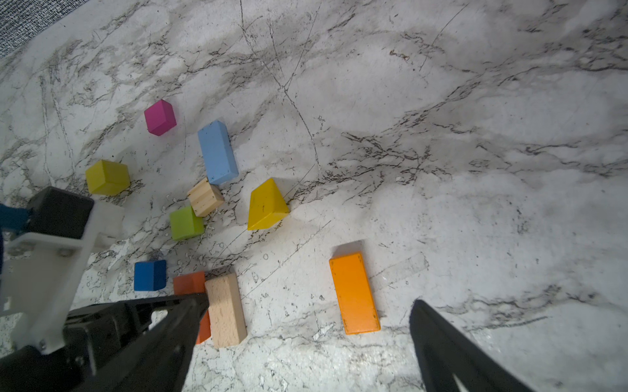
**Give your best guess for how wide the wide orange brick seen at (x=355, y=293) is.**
28 millimetres

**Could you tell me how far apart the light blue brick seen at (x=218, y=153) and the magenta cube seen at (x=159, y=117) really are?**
98 millimetres

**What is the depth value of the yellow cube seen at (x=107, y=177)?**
262 millimetres

